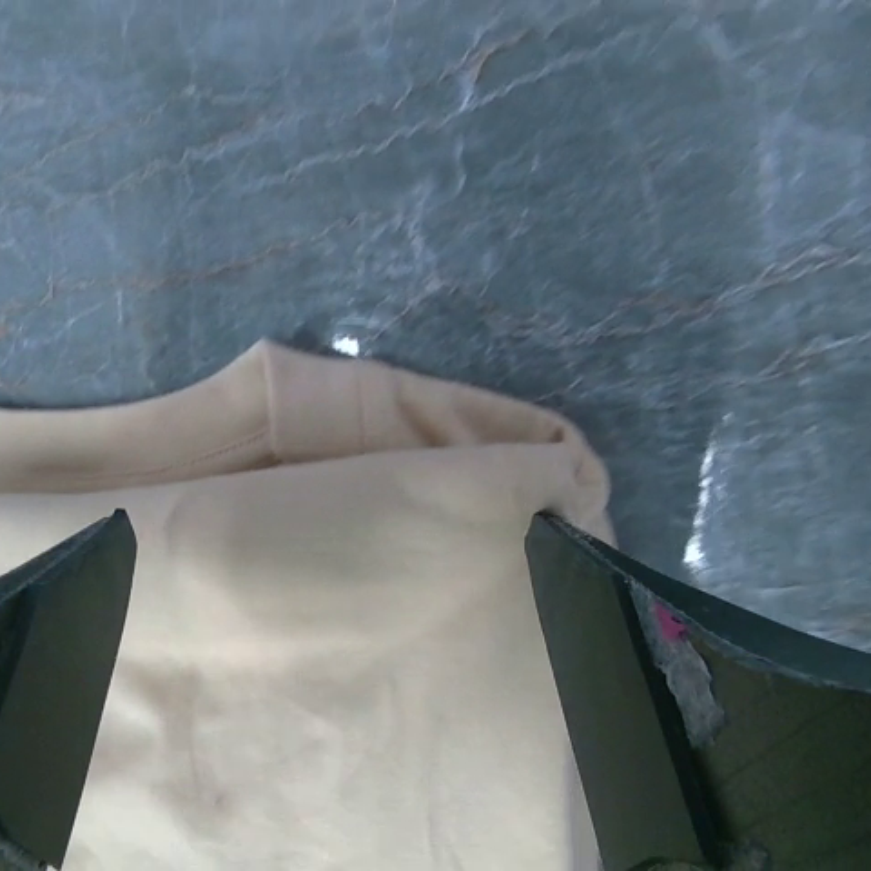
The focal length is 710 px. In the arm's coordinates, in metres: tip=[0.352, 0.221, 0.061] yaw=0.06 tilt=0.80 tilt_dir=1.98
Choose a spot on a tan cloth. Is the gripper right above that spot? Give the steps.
Tan cloth: at (332, 697)
Where the gripper would land: (361, 514)
Gap right in the picture ≈ -0.008 m
Gap up in the picture ≈ -0.050 m
Picture right, in the arm's axes = (cos(yaw), sin(yaw)) = (cos(0.06), sin(0.06)) = (0.998, 0.060)
Picture up, in the arm's axes = (-sin(yaw), cos(yaw)) = (-0.060, 0.998)
Move = gap right × picture right + gap up × picture up = -0.008 × (0.998, 0.060) + (-0.050) × (-0.060, 0.998) = (-0.005, -0.050) m
New position = tip + move = (0.352, 0.221) + (-0.005, -0.050) = (0.347, 0.171) m
Distance to move = √((-0.005)² + (-0.050)²) = 0.050 m
Lined up (within 0.02 m)? 0.050 ≥ 0.02, so no
